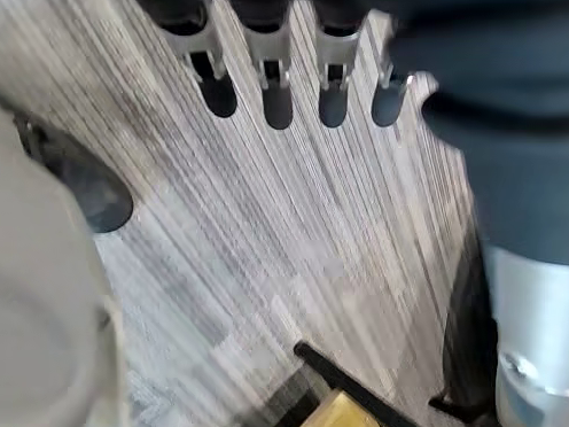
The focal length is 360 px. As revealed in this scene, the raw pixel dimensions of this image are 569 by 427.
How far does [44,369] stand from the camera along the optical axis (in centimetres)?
13.3

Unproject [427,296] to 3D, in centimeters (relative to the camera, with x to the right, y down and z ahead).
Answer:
(30.5, 17.8, 73.3)

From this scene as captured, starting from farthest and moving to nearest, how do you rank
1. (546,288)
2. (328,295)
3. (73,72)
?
(328,295) > (73,72) > (546,288)

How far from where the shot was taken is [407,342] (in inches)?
28.49

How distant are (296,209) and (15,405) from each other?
1.411 feet

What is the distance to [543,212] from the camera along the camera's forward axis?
0.202 ft

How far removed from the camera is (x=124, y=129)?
1.292ft

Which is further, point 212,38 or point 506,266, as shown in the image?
point 212,38

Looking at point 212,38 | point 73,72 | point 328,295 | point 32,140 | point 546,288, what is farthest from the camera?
point 328,295

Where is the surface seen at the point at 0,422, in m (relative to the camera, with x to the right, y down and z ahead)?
(-0.085, 0.063, 0.109)

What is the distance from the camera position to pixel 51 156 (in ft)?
1.066

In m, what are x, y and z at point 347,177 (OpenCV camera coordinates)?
(0.099, -0.057, 0.568)

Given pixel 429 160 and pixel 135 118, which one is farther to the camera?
pixel 429 160

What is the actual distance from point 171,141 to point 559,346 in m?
0.408

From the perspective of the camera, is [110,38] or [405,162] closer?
[110,38]

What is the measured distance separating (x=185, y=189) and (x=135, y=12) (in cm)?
18.1

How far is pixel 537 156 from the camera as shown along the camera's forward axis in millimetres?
55

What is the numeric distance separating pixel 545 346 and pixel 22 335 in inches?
6.60

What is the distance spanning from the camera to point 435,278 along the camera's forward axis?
738mm

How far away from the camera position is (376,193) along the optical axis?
24.01 inches

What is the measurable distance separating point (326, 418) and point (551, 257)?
484mm

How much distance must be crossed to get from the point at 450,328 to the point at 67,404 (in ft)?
2.732

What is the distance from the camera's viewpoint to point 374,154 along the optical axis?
0.591 m
